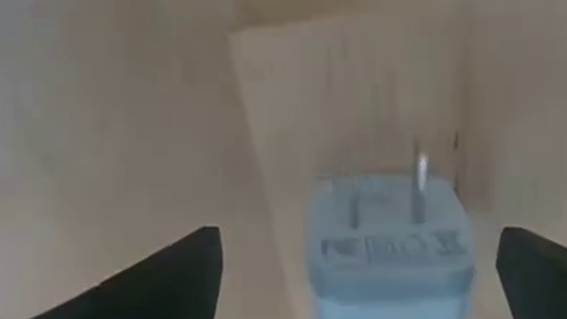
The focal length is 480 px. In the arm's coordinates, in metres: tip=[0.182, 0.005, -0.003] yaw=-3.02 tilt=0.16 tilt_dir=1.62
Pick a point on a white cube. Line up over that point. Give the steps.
White cube: pixel (388, 302)
Where the gripper would land: (357, 261)
Error right in the picture ≈ 0.006 m
Error up in the picture ≈ -0.001 m
Picture right, in the arm's axes = (cos(yaw), sin(yaw)) = (cos(-3.02), sin(-3.02)) = (-0.993, -0.121)
Picture up, in the arm's axes = (-sin(yaw), cos(yaw)) = (0.121, -0.993)
Move = error right × picture right + error up × picture up = 0.006 × (-0.993, -0.121) + (-0.001) × (0.121, -0.993) = (-0.006, 0.000) m
New position = tip + move = (0.182, 0.005) + (-0.006, 0.000) = (0.176, 0.005) m
Length of the move = √((-0.006)² + 0.000²) = 0.006 m
Lined up to begin with (within 0.02 m)? 0.006 < 0.02, so yes
